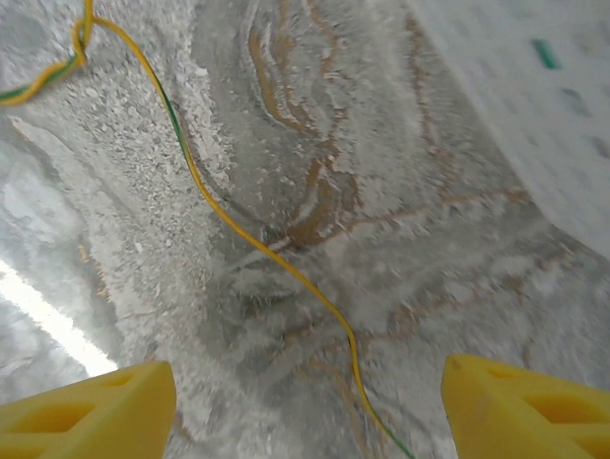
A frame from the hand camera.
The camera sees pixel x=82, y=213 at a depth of 118 mm.
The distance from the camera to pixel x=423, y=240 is 136 mm.
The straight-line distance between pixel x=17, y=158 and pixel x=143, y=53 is 49 mm.
